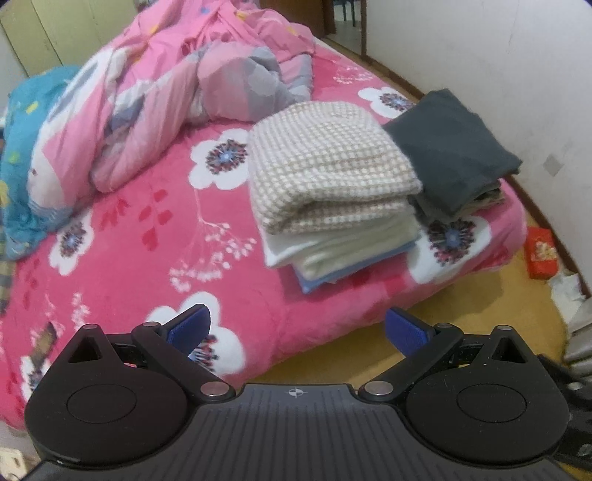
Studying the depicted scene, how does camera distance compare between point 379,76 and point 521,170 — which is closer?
point 521,170

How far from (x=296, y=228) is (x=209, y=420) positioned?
1.106ft

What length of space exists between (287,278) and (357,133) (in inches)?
11.64

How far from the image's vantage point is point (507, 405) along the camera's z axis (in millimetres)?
45

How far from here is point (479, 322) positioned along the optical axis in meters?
0.885

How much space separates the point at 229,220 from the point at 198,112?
40.2cm

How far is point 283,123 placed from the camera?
18.88 inches

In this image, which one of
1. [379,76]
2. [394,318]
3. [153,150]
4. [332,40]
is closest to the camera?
[394,318]

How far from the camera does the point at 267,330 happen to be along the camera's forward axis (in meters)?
0.498

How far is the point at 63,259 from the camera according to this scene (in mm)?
661

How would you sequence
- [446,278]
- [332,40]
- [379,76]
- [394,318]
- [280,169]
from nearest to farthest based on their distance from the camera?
[394,318], [280,169], [446,278], [379,76], [332,40]

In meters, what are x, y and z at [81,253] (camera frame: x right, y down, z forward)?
(-0.653, 0.022, 0.665)

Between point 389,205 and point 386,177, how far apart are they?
0.130 ft

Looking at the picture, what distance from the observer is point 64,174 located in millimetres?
580

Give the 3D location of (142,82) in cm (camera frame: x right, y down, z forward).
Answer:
(-47.8, -50.5, 65.8)

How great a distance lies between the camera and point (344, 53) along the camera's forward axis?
2036 millimetres

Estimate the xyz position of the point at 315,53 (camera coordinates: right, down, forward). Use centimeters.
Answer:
(8.5, -85.3, 102.1)

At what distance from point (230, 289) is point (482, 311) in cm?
95.1

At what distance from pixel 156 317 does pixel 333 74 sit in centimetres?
99.9

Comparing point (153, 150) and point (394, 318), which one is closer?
point (394, 318)

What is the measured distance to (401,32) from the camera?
1.325 m

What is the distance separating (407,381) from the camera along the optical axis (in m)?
0.065

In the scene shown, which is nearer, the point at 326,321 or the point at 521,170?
the point at 326,321
